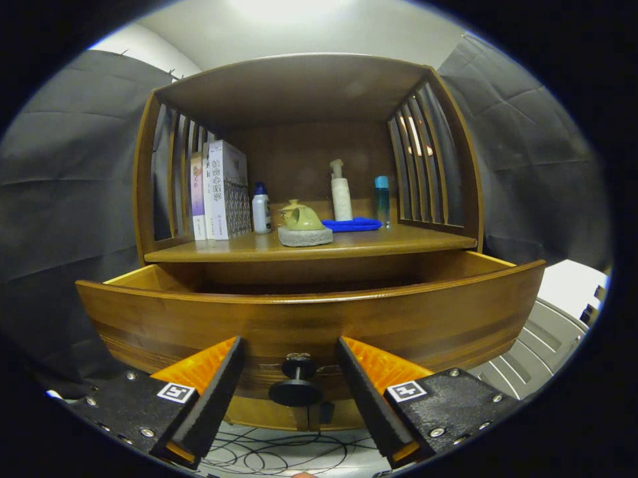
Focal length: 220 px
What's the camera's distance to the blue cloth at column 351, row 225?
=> 45.2 cm
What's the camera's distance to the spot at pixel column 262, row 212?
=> 48.5 cm
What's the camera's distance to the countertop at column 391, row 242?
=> 29.6 cm
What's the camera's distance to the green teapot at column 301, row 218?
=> 31.5 cm
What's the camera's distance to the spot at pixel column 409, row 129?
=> 43.1 cm
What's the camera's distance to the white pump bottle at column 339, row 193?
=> 52.3 cm
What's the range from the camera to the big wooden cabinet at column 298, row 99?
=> 42.6 cm
